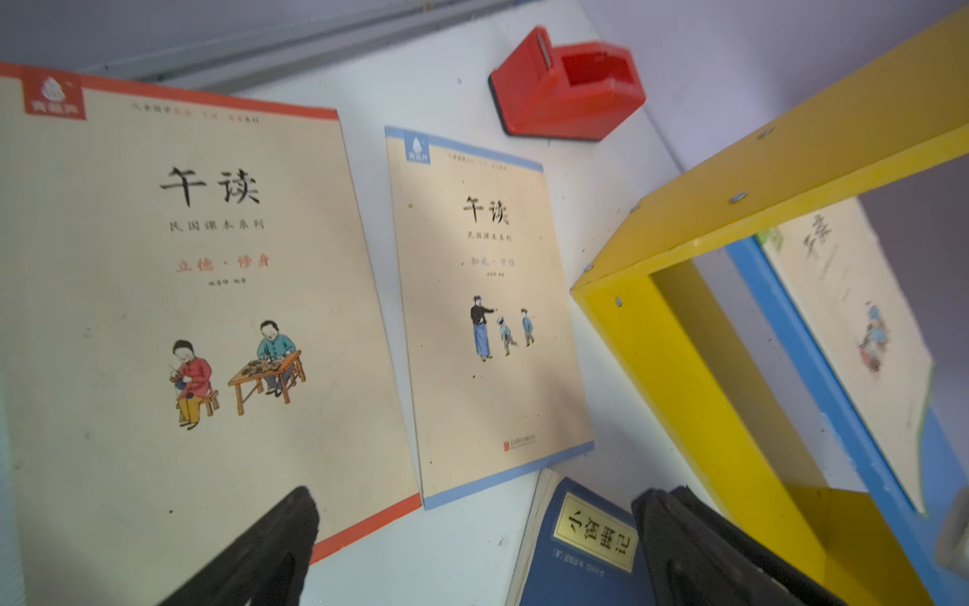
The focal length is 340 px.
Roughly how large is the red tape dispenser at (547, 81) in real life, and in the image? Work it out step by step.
Actual size ≈ 15.7 cm
Endpoints: (489, 78), (642, 88)
Size in the image = √((642 − 489)² + (88 − 78)²) = 153 px
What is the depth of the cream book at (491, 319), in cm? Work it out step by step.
Actual size ≈ 26.6 cm
Endpoints: (473, 146), (509, 479)
Size in the image = √((509 − 473)² + (479 − 146)²) = 335 px
Depth = focal length × actual size / size in the image = 340 × 26.6 / 335 = 27.0 cm
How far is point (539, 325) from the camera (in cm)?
30.3
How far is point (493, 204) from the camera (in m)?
0.31
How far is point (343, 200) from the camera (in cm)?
23.7
